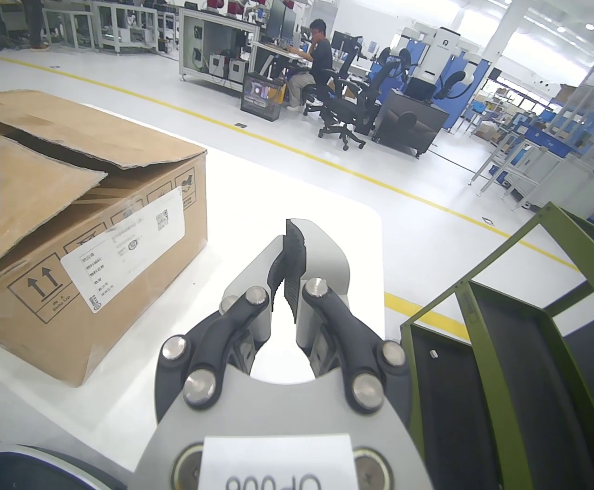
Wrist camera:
Operator: In this picture, how far from the camera is the point at (x=141, y=163)?
Robot: 18.6 centimetres
Operator: Next: the point at (x=142, y=352) or the point at (x=348, y=215), which is closer to the camera?
Robot: the point at (x=142, y=352)
Operator: How far back from the lens is the point at (x=418, y=261)?
Robot: 152.2 centimetres
